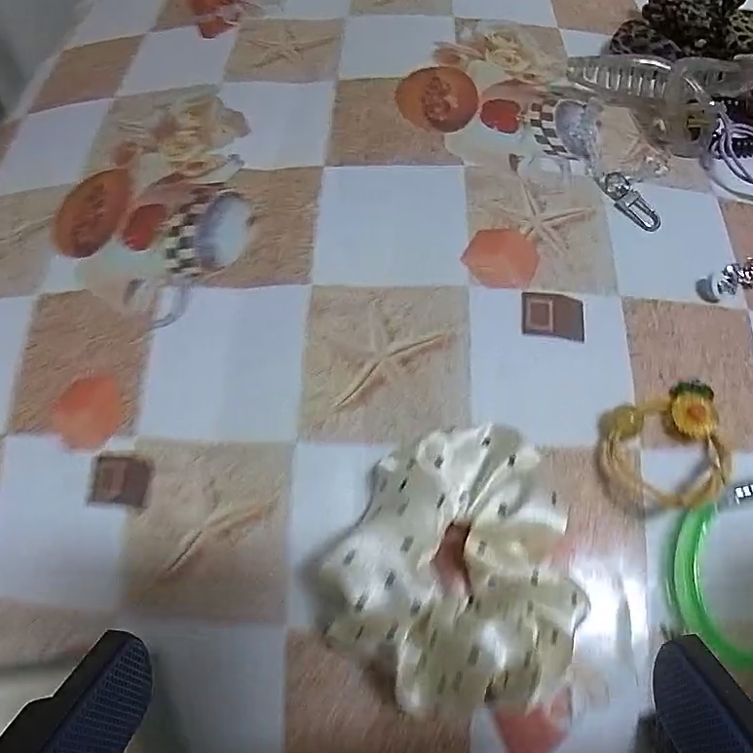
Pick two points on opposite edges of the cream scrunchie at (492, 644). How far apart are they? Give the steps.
Physical size ~ 9.1 cm
Edges: (432, 433), (470, 712)
Size in pixels = sqrt((470 - 432)**2 + (712 - 433)**2) = 282 px
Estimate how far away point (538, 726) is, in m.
0.188
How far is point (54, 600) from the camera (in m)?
0.195
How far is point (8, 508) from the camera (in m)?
0.203
